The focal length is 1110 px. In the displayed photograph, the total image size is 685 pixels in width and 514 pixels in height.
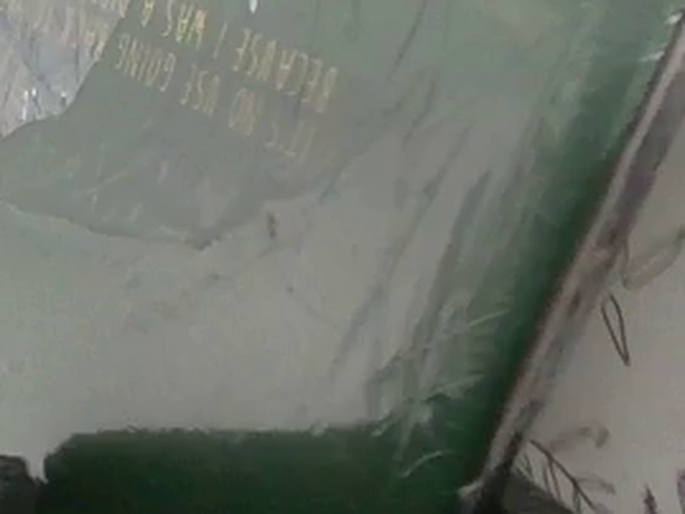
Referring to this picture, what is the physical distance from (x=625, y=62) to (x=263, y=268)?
43mm

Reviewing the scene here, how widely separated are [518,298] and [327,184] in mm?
24

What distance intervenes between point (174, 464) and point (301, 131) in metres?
0.042

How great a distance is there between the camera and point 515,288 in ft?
0.358

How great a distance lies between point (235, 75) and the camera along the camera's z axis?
0.405ft

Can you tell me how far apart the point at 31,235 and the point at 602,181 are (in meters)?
0.072

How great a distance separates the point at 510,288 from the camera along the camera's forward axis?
109 millimetres

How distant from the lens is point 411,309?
0.114 m

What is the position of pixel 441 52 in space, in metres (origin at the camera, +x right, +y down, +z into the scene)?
(0.009, -0.020, 0.112)

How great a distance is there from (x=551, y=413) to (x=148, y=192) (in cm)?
6.4

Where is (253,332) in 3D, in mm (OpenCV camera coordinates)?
(-10, 9, 123)

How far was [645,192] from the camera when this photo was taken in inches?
5.49

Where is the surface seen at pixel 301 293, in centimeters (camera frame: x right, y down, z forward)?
(-0.5, 0.4, 12.0)

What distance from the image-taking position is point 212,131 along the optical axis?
0.125 metres

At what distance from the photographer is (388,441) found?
115 mm

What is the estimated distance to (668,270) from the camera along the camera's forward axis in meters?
0.141

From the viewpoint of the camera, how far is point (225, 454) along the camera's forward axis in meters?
0.125
